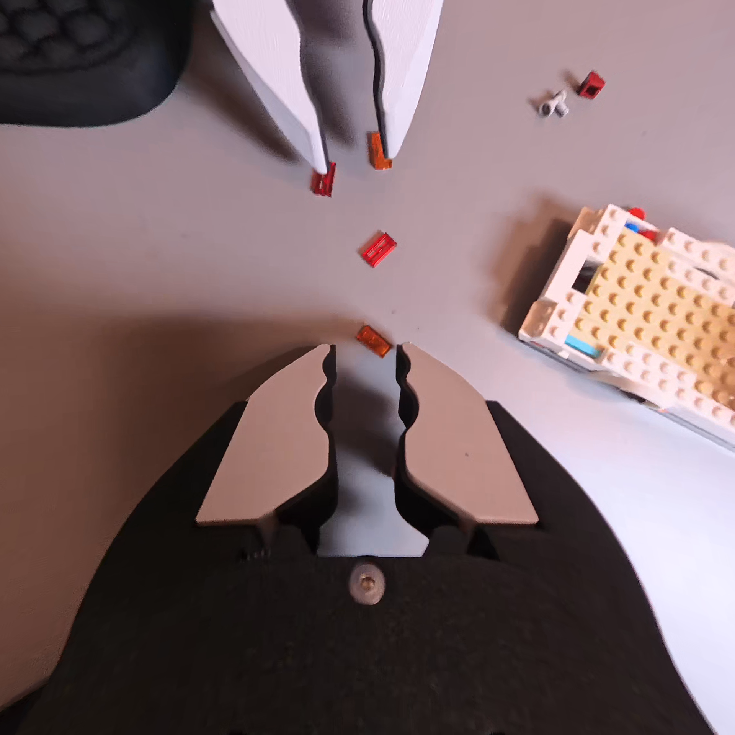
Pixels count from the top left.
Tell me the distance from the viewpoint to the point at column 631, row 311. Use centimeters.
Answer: Roughly 13 centimeters.
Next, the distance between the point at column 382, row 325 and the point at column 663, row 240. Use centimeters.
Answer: About 12 centimeters.
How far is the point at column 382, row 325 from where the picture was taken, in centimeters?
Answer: About 15 centimeters.
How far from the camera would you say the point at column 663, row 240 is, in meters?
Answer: 0.13 meters.
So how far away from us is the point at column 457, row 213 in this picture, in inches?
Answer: Close to 6 inches.
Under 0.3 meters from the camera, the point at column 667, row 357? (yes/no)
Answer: yes
